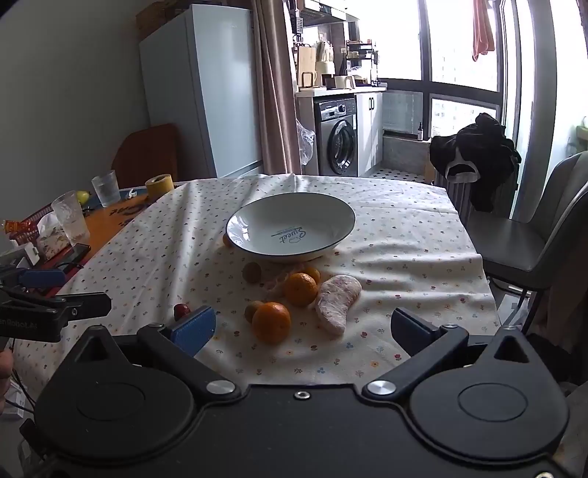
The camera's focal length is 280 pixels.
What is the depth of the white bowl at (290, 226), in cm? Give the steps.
Real size ≈ 20.2 cm
Edges: (226, 232), (354, 223)
Apparent size = √((354 − 226)² + (232 − 223)²) = 128 px
Depth = focal length × real size ÷ apparent size = 280 × 20.2 ÷ 128 = 44.2 cm
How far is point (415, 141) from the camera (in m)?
2.552
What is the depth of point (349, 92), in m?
1.974
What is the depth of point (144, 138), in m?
1.203
